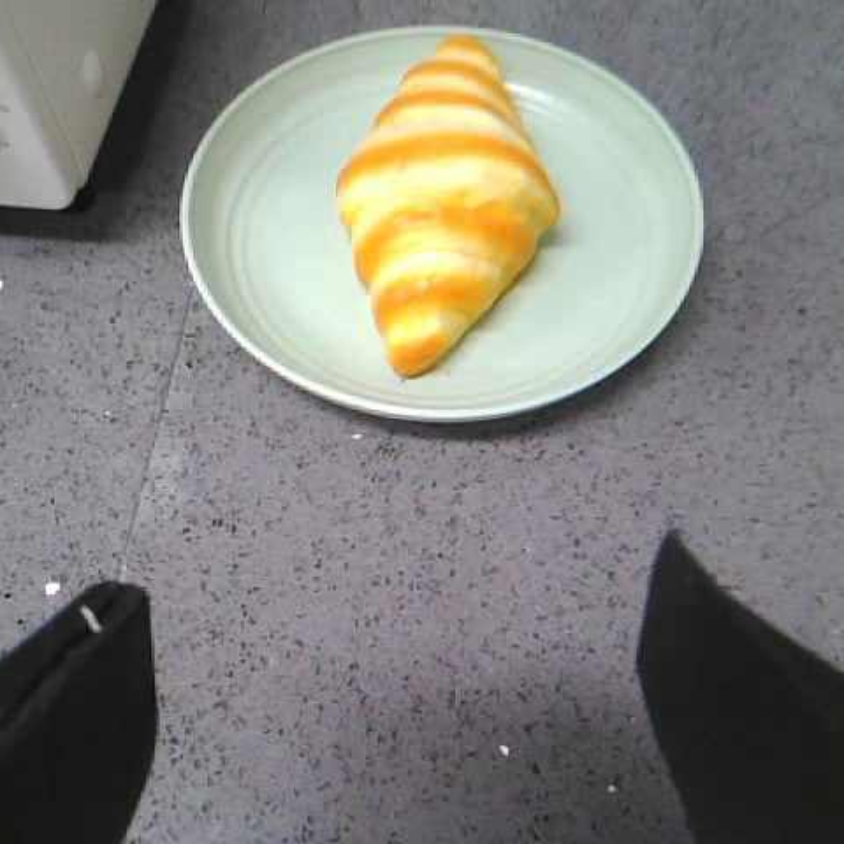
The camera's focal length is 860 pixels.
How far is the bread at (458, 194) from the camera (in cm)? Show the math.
Actual size ≈ 7.5 cm
Edge pixels: (352, 242), (540, 158)
Size in the image = sqrt((540 - 352)^2 + (242 - 158)^2) = 206 px
Depth = focal length * actual size / size in the image = 860 * 7.5 / 206 = 31.3 cm
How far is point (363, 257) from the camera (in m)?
0.32
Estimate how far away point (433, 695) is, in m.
0.27
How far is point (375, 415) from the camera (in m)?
0.32
